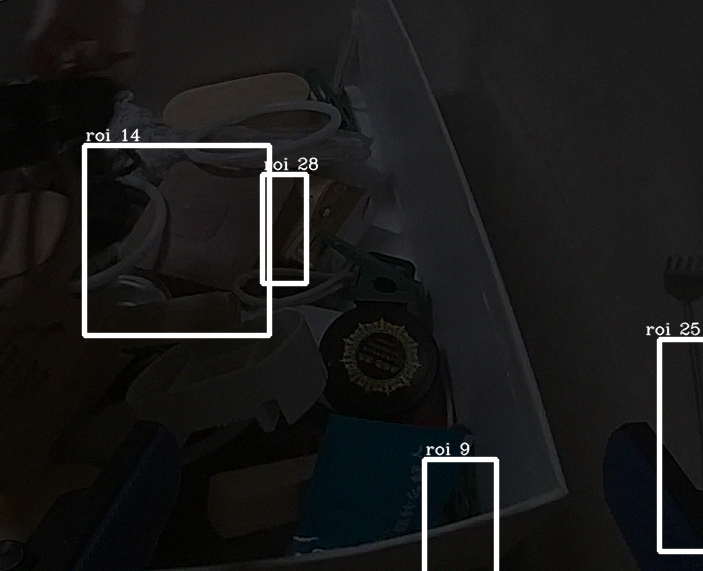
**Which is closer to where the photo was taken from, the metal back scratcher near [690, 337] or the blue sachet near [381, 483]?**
The metal back scratcher near [690, 337] and the blue sachet near [381, 483] differ in depth, and the closer of them is the blue sachet.

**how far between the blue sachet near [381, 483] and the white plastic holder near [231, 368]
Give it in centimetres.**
The distance separating the blue sachet near [381, 483] and the white plastic holder near [231, 368] is roughly 6.0 centimeters.

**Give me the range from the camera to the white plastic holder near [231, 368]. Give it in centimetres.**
Looking through the camera, the white plastic holder near [231, 368] is about 18.3 centimeters away.

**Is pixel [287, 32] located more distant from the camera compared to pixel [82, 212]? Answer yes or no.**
yes

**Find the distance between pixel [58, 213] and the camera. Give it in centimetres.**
Seen from the camera, pixel [58, 213] lies at a depth of 25.3 centimeters.

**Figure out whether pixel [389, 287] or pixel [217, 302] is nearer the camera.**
Looking at pixel [217, 302] and pixel [389, 287], the camera sits closer to pixel [217, 302].

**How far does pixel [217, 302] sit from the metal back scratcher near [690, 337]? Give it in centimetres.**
The Euclidean distance from the metal back scratcher near [690, 337] to pixel [217, 302] measures 23.9 centimeters.

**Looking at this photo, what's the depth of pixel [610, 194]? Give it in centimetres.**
The camera's distance to pixel [610, 194] comes out to 34.6 centimeters.

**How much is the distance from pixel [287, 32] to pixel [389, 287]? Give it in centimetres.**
From pixel [287, 32] to pixel [389, 287] it is 17.8 centimeters.

